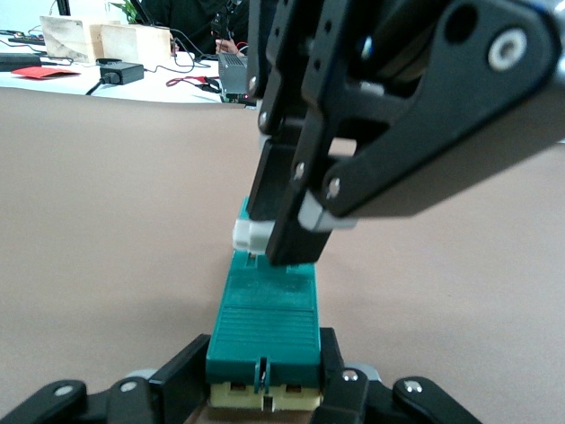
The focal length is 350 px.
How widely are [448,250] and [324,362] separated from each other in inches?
6.61

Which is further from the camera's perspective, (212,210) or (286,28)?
(212,210)

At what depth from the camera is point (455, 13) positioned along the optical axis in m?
0.07

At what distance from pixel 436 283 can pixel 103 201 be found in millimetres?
248

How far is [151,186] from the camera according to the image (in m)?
0.30

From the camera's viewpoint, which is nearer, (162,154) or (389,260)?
(389,260)

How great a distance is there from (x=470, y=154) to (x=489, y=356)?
0.14 metres

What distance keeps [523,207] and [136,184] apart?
0.36 metres

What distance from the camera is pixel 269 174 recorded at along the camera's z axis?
14.8 cm

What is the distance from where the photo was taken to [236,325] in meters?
0.14

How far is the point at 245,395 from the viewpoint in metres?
0.13

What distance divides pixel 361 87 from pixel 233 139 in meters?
0.34

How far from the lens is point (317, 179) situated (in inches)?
4.58

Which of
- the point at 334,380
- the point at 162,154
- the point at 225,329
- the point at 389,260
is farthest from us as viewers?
the point at 162,154

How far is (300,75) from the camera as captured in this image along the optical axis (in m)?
0.13

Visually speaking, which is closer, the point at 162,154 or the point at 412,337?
the point at 412,337

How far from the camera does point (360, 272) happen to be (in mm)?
221

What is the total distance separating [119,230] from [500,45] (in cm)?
23.6

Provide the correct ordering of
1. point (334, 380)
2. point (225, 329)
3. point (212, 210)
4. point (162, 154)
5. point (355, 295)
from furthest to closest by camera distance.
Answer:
point (162, 154) > point (212, 210) > point (355, 295) > point (225, 329) > point (334, 380)

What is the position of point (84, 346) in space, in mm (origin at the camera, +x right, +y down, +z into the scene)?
(-89, 60, 155)

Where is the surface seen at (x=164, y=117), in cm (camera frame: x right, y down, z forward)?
(-16.7, -13.4, 49.6)

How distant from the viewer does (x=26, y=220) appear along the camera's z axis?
0.24 m

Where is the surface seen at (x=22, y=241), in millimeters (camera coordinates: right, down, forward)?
(-163, 18, 219)
